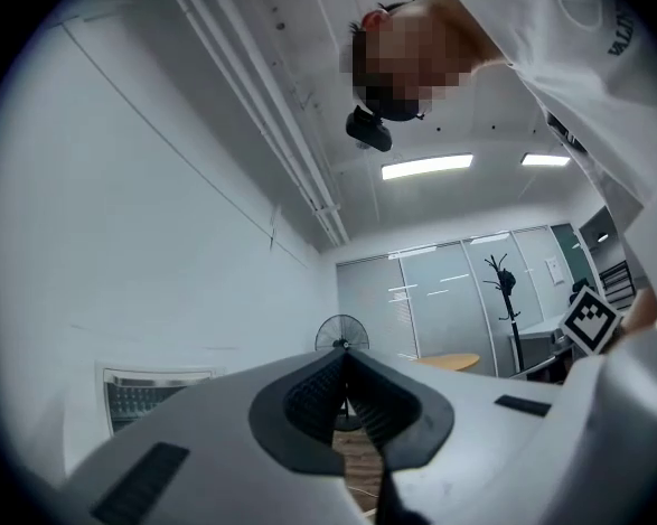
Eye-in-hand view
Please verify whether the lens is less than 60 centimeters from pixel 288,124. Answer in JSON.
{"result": false}

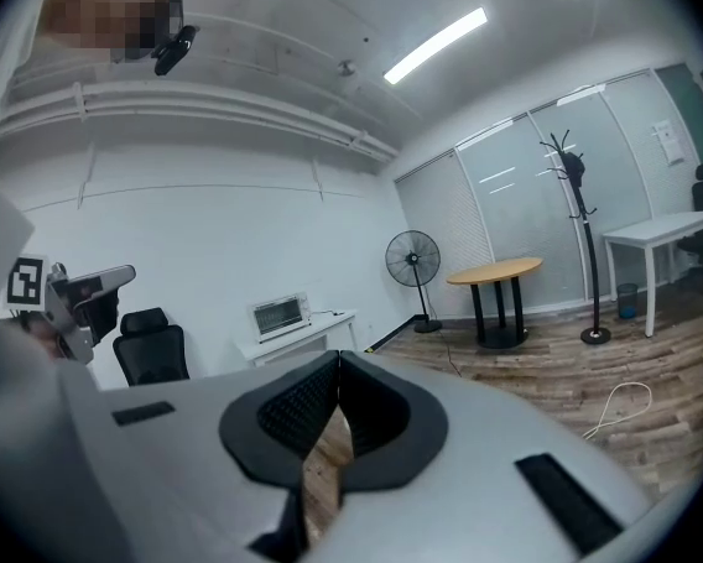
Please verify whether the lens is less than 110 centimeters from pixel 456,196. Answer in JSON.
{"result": false}

